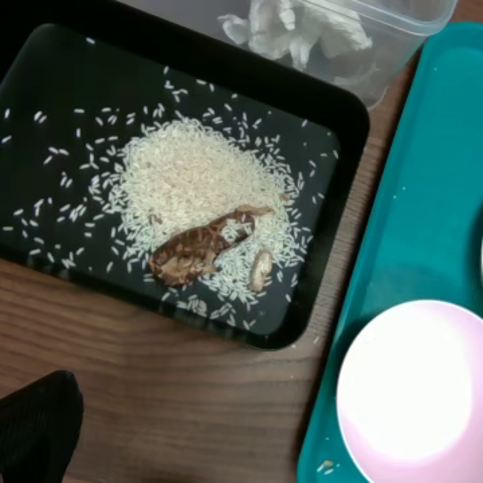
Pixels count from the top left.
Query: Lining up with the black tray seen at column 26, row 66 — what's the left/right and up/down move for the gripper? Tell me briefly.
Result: Shift it 0.191 meters to the left and 0.049 meters up.
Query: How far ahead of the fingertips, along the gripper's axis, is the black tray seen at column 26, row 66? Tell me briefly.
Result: 0.264 meters in the pointing direction.
